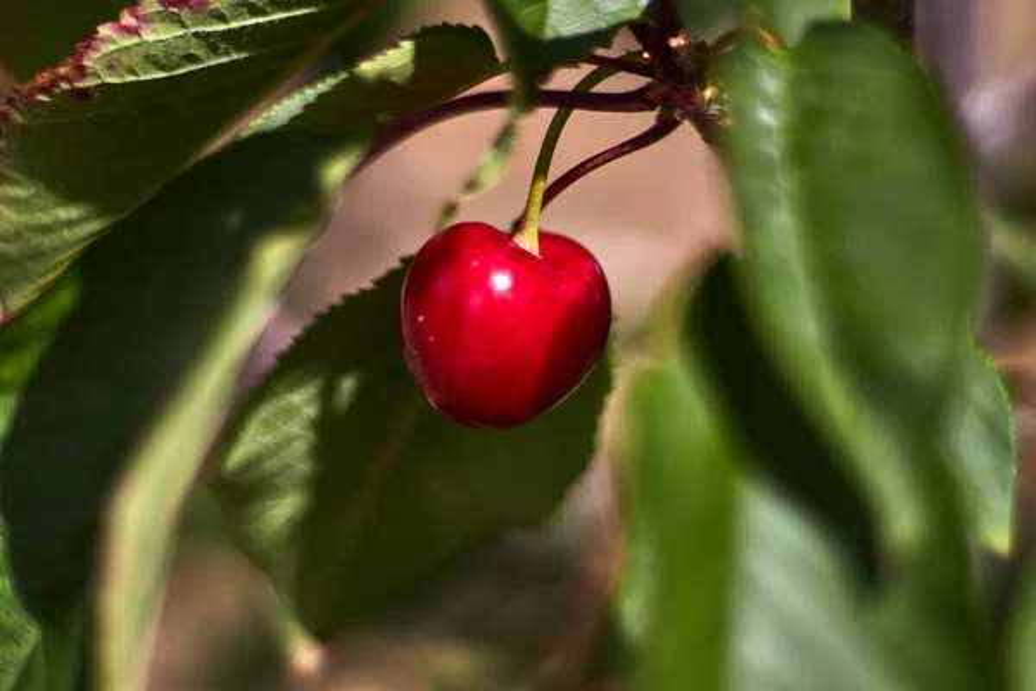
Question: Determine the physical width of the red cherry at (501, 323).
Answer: 2.2cm

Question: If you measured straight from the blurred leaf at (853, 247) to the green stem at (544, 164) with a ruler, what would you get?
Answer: 4.8cm

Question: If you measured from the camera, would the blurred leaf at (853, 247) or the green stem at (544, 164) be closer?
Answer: the blurred leaf

